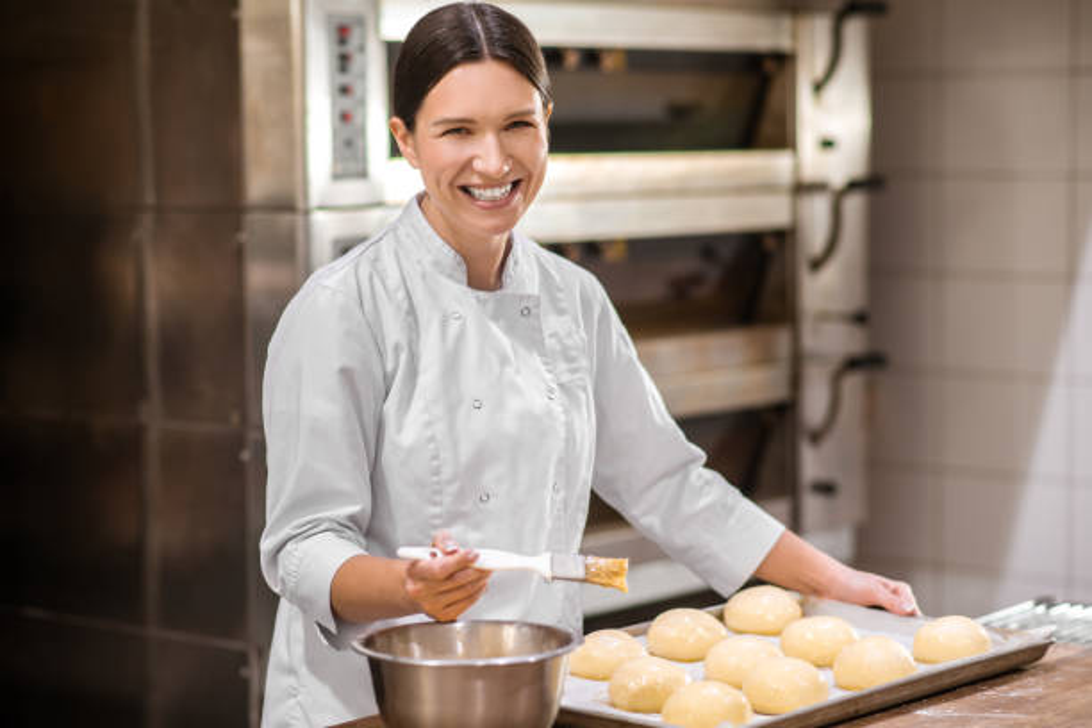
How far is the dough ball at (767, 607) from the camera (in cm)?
252.8
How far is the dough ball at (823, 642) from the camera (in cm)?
242.9
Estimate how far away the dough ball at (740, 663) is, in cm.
236.5
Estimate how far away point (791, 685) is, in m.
2.27
